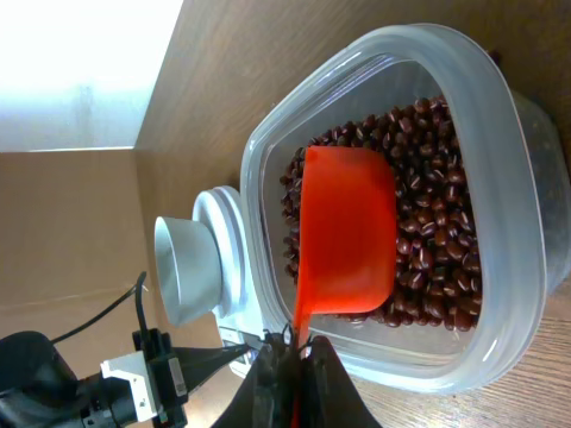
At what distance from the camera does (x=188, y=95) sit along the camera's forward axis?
1.967ft

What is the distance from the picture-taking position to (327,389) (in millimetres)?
65

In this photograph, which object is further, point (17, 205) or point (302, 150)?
point (17, 205)

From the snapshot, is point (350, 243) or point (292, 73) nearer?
point (350, 243)

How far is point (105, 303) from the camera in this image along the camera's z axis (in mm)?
1117

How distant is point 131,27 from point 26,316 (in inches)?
32.12

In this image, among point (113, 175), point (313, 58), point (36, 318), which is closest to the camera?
point (313, 58)

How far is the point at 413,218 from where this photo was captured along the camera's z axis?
0.493 ft

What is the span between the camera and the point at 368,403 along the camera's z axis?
0.876 feet

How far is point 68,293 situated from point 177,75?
2.447ft

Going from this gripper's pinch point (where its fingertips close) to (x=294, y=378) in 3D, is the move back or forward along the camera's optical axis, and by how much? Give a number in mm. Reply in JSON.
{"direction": "back", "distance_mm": 19}

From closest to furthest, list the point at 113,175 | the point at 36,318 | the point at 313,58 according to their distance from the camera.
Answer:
the point at 313,58, the point at 36,318, the point at 113,175

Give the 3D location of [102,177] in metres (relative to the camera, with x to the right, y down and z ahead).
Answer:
(-0.536, -0.107, 1.162)

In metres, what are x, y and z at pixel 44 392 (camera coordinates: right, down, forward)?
(-0.194, 0.144, 0.319)

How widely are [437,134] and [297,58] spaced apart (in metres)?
0.190

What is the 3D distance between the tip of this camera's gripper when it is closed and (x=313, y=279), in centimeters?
2.6

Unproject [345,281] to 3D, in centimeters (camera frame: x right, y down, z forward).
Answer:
(1.9, 2.1, 11.8)

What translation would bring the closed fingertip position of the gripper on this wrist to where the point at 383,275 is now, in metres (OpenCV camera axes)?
(0.028, -0.015, 0.031)

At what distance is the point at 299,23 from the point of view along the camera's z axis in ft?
0.974

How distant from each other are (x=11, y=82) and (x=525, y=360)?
891 mm

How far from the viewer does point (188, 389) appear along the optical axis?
36.8 centimetres

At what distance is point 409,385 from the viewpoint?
12.0cm

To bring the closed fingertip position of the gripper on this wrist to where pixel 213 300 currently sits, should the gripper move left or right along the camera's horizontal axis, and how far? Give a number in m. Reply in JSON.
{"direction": "left", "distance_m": 0.078}

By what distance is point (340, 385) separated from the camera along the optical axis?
0.067 meters

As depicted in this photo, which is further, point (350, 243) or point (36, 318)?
point (36, 318)

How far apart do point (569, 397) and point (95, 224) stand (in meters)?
1.186

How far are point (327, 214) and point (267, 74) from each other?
10.57 inches
